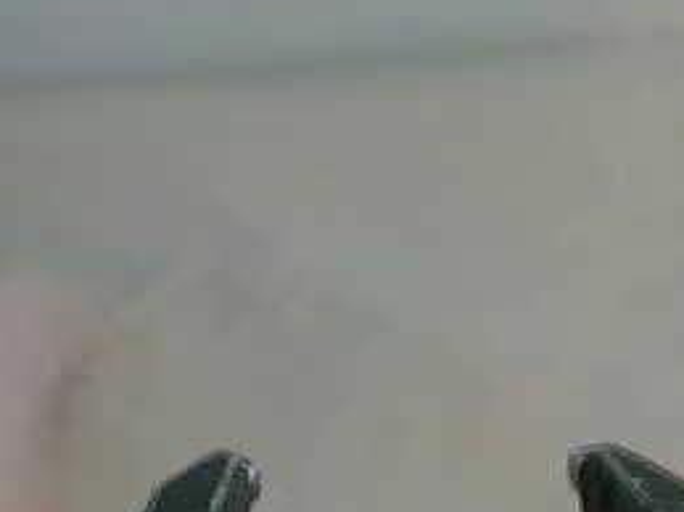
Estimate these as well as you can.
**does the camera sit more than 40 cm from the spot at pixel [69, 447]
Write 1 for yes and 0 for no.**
1

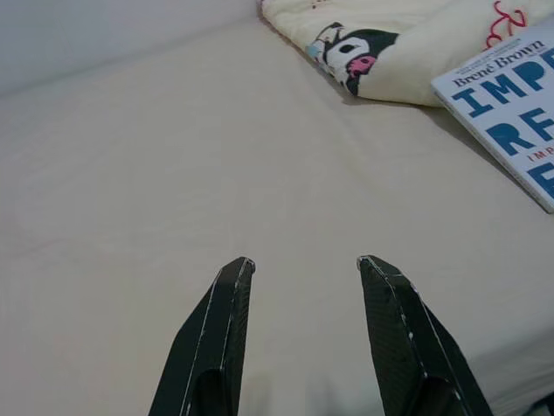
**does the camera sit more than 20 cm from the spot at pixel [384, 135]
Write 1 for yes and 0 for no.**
1

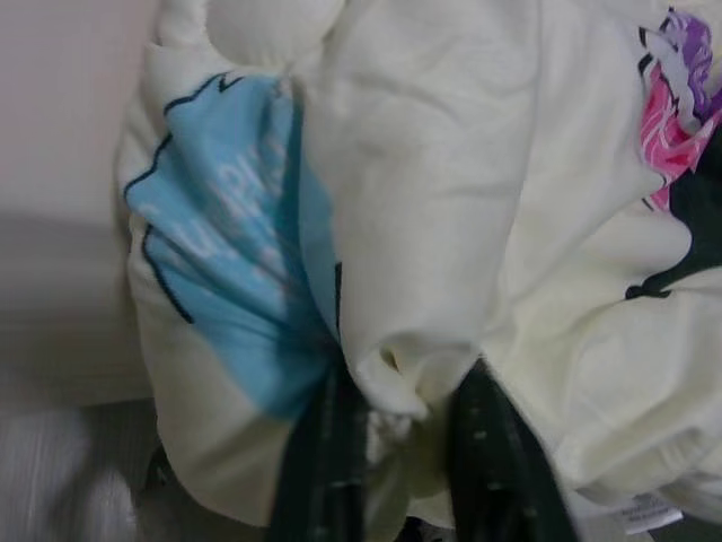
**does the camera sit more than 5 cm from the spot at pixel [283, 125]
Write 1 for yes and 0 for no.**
1

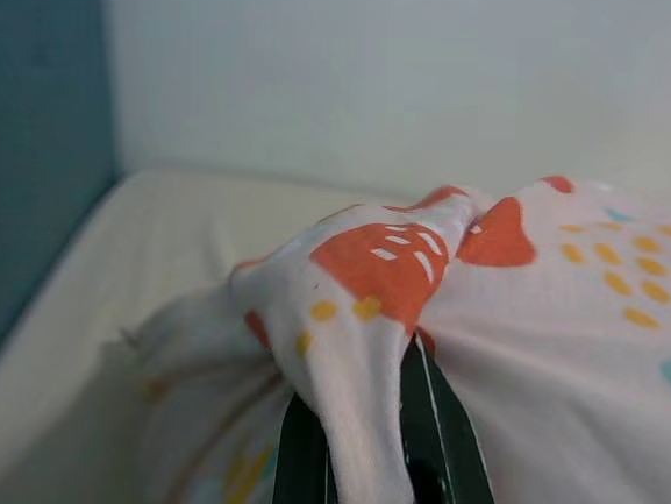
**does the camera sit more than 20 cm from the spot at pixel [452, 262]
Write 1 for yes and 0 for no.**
0

